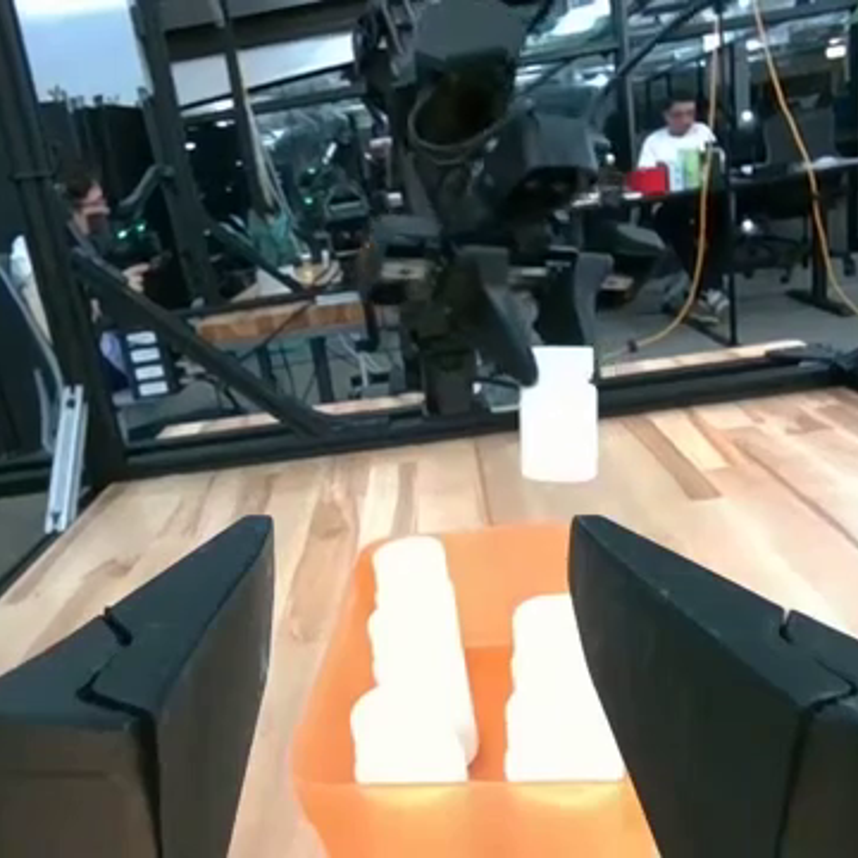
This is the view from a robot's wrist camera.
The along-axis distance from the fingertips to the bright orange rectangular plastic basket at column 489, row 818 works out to 91 mm.
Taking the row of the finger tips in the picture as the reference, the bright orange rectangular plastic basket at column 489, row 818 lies below it.
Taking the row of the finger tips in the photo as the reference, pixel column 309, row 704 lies below it.
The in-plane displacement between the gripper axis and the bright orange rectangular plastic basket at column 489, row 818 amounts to 29 mm to the right and 146 mm down.
